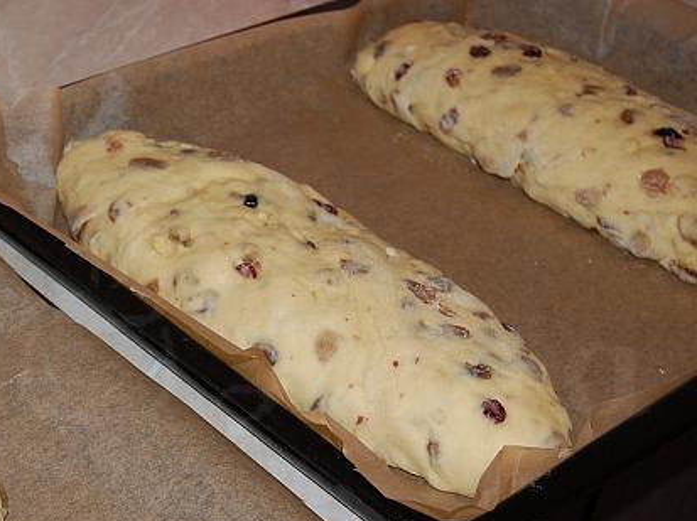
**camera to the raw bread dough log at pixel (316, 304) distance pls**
It's about 0.812 metres away.

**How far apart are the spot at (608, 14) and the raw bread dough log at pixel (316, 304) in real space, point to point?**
Best guess: 0.333 metres.

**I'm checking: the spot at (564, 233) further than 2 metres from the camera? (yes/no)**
no

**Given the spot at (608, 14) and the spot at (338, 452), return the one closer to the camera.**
That's the spot at (338, 452).

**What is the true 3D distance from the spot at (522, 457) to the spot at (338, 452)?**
Approximately 0.077 metres.

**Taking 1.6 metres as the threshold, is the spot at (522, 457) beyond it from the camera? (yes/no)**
no

